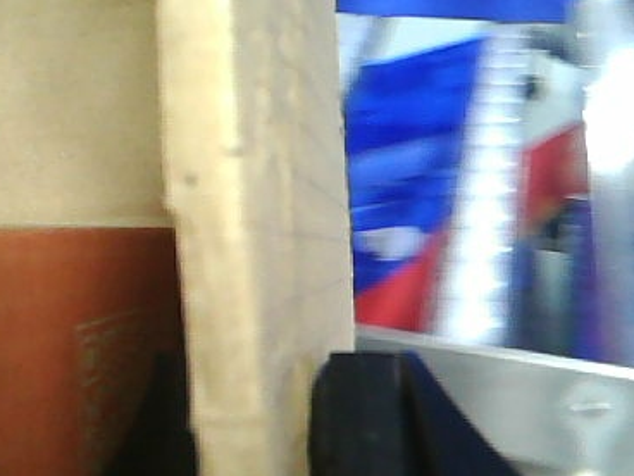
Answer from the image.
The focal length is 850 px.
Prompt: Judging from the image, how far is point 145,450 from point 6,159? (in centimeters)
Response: 21.9 cm

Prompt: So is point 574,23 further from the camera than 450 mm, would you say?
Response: yes

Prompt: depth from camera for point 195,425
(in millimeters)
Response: 79 mm

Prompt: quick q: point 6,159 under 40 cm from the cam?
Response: yes

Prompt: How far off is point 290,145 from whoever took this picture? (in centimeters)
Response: 10.6 cm

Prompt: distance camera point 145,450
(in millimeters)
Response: 90 mm

